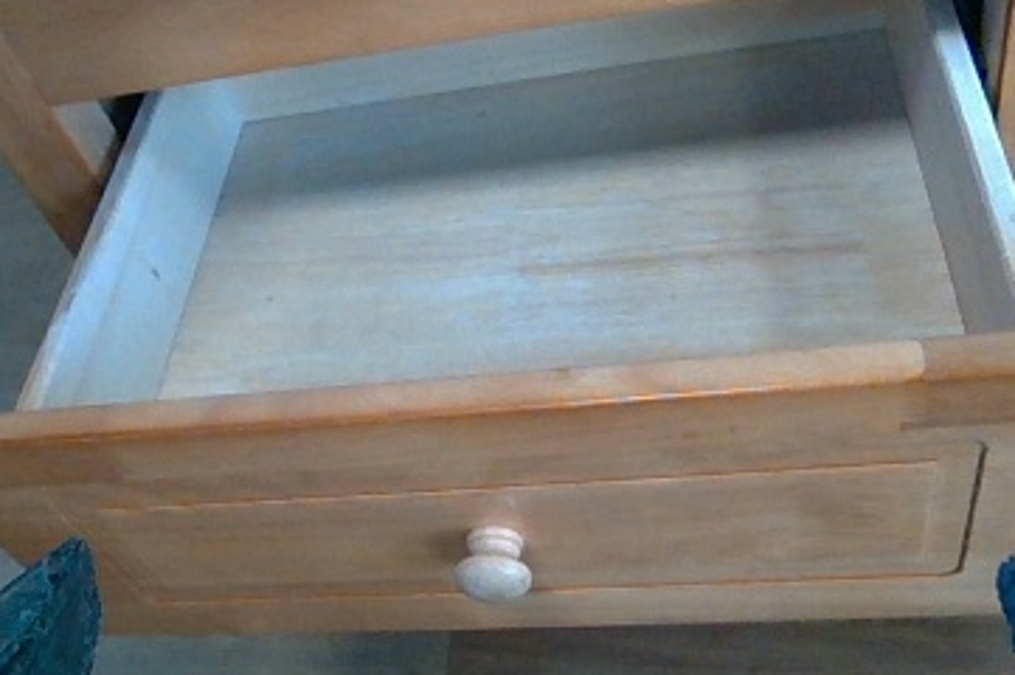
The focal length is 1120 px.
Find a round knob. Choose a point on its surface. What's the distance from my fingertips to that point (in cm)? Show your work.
Where the fingertips would meet: at (531, 569), depth ≈ 10.0 cm
Round knob: at (493, 572), depth ≈ 34.5 cm
Ahead = object depth − fingertip depth = 34.5 − 10.0 = 24.5 cm
Right of the fingertips ≈ 0.7 cm
Down from the fingertips ≈ 5.6 cm
Straight-line distance = √(ahead² + right² + down²) = √(24.5² + 0.7² + 5.6²) = 25.1 cm
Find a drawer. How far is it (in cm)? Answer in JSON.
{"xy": [631, 319], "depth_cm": 45.5}
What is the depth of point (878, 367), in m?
0.284
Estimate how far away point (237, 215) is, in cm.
55.7
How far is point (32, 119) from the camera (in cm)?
47.1
